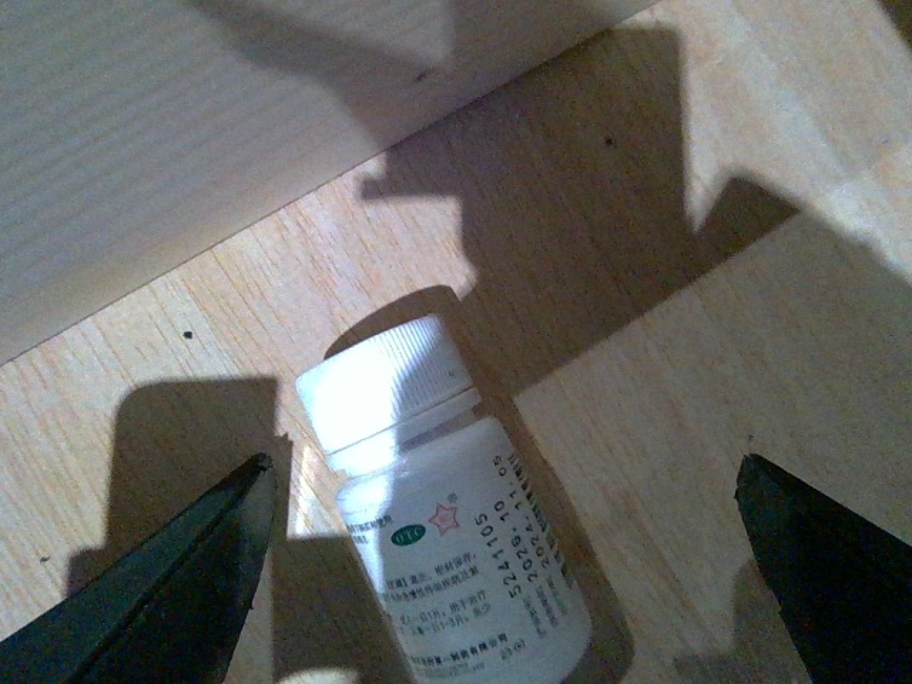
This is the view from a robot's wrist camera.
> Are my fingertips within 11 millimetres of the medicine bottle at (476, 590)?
no
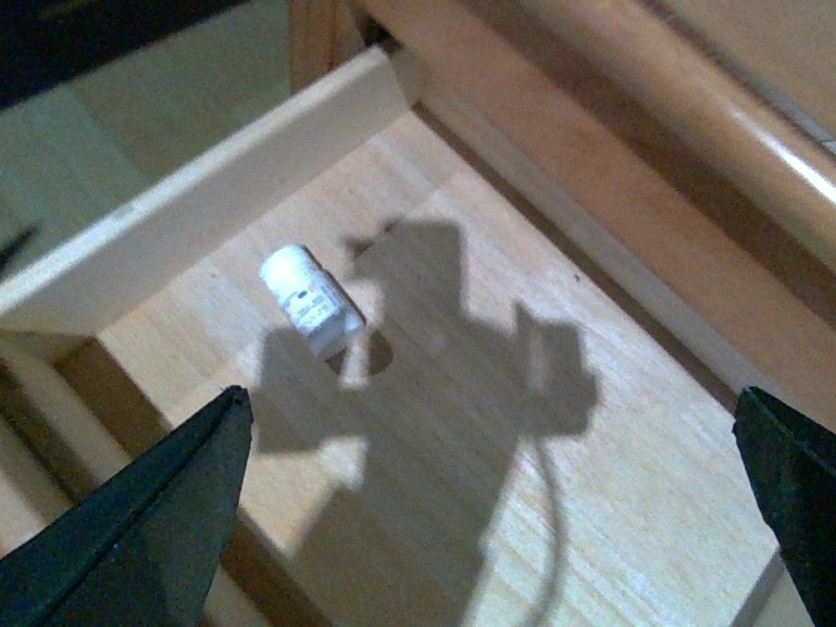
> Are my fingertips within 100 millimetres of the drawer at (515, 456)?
no
